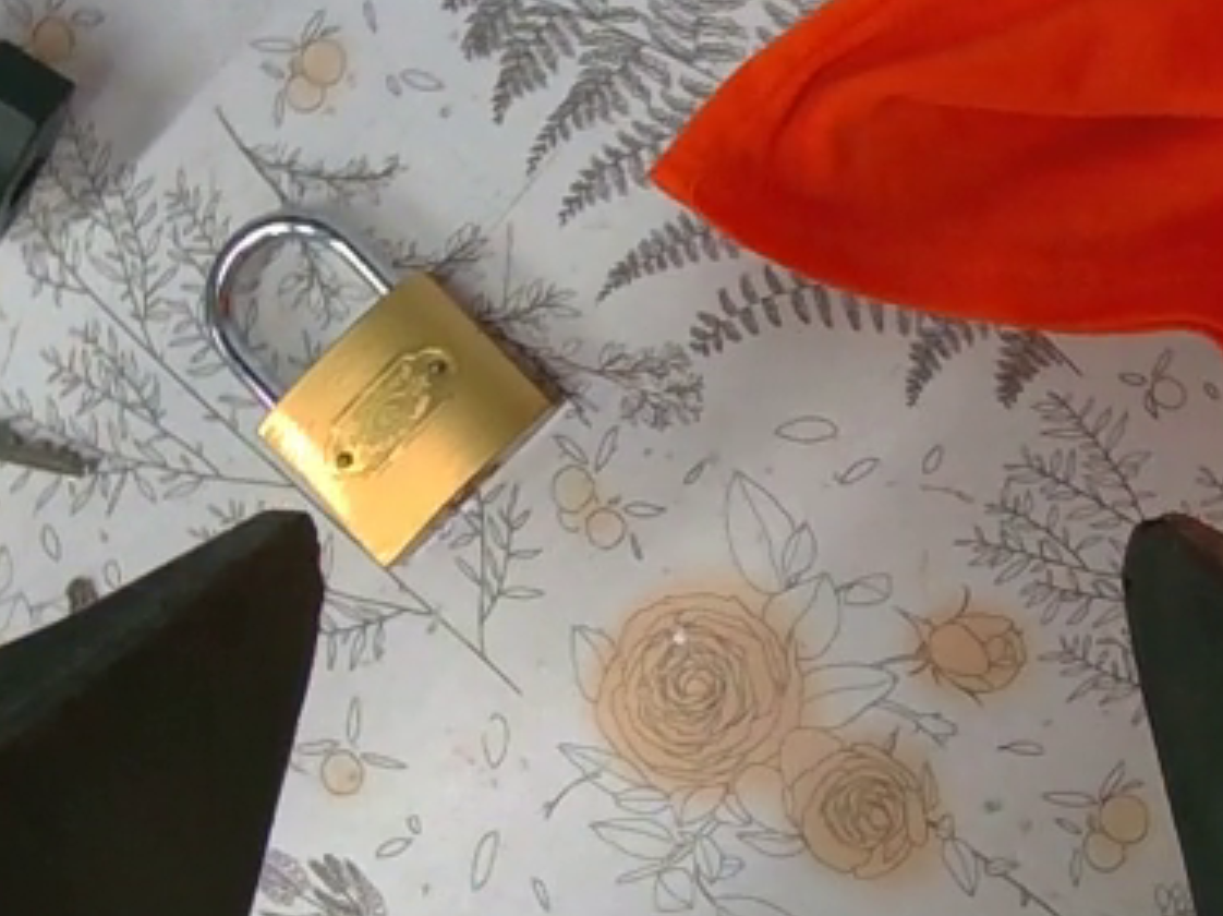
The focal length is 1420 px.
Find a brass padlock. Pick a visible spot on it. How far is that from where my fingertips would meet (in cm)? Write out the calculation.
Where the fingertips would meet: at (721, 547), depth ≈ 14.9 cm
Brass padlock: at (413, 407), depth ≈ 27.9 cm
Ahead = object depth - fingertip depth = 27.9 - 14.9 = 13.0 cm
Right of the fingertips ≈ -6.1 cm
Down from the fingertips ≈ -1.1 cm
Straight-line distance = sqrt(ahead^2 + right^2 + down^2) = sqrt(13.0^2 + (-6.1)^2 + (-1.1)^2) = 14.4 cm
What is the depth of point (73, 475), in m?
0.302
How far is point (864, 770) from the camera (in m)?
0.287
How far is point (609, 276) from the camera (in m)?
0.294
